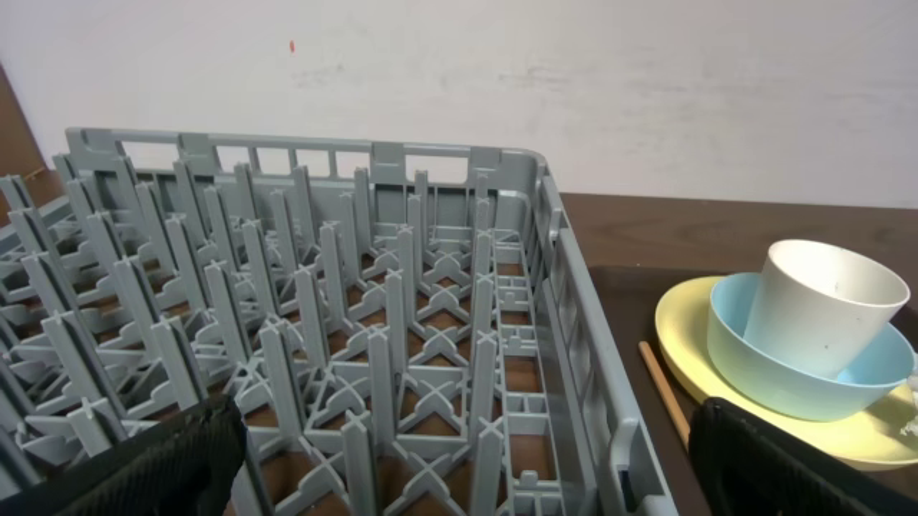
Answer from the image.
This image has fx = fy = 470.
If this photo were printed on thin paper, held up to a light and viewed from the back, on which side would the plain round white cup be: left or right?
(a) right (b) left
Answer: b
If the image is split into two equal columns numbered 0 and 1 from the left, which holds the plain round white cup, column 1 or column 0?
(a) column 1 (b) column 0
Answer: a
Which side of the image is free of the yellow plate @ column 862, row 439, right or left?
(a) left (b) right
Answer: a
